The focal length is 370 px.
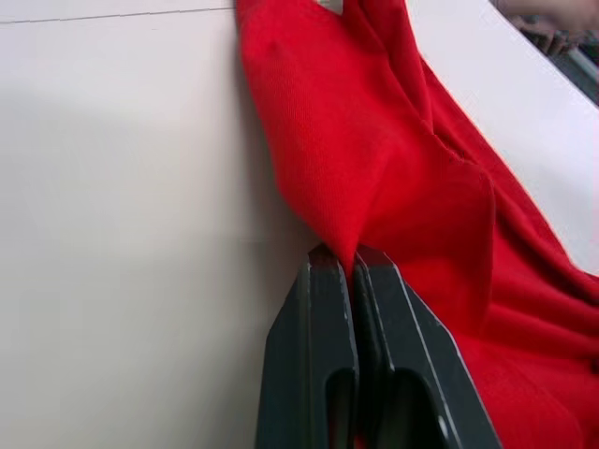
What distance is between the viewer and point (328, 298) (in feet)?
0.21

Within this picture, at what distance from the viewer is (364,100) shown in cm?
15.7

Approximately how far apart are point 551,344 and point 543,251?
0.142 feet

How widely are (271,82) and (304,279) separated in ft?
0.26

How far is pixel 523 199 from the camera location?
17.7 centimetres

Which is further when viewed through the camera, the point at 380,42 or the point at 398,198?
the point at 380,42

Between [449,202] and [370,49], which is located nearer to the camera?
[449,202]

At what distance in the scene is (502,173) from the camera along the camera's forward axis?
186 millimetres

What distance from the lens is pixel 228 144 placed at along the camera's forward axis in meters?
0.13

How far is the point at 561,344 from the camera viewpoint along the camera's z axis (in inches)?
5.02

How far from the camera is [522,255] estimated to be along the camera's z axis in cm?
15.3

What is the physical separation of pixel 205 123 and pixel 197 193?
0.108 ft

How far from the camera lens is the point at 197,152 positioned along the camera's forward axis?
120 millimetres

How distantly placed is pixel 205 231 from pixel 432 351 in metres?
0.07

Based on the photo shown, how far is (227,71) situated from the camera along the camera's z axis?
0.16 m

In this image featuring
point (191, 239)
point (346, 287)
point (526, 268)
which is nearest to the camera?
point (346, 287)

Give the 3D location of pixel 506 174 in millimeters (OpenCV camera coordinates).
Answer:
(106, -25, 187)

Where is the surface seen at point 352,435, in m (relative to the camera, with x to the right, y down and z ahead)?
(0.008, 0.034, 0.059)

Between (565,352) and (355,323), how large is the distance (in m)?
0.11

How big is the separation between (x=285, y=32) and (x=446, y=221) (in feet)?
0.36

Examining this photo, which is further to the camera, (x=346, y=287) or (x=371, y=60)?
(x=371, y=60)

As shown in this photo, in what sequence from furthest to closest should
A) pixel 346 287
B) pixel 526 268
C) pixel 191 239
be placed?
pixel 526 268, pixel 191 239, pixel 346 287

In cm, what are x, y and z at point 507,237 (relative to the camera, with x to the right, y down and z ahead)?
(8.8, 0.6, 15.5)
